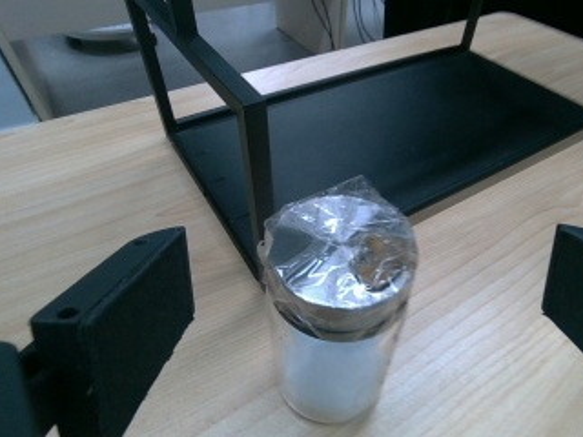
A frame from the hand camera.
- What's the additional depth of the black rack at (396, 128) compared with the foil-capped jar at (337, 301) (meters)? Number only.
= 0.245
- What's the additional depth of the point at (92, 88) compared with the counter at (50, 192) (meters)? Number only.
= 1.545
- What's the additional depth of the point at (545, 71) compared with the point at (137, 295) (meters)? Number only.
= 0.412
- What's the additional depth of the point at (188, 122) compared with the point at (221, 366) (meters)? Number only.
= 0.154
